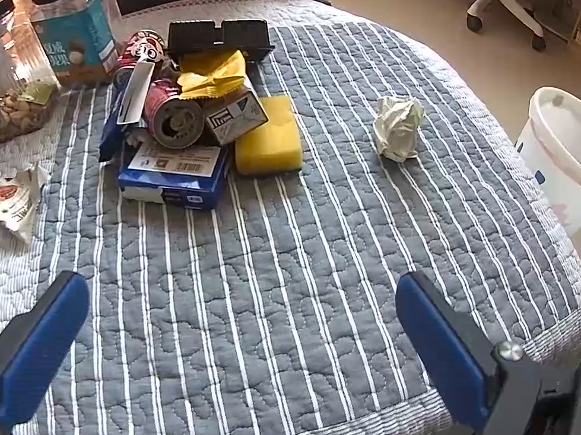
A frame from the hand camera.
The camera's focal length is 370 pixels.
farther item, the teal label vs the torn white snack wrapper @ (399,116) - The teal label
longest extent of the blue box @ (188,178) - 3.8 inches
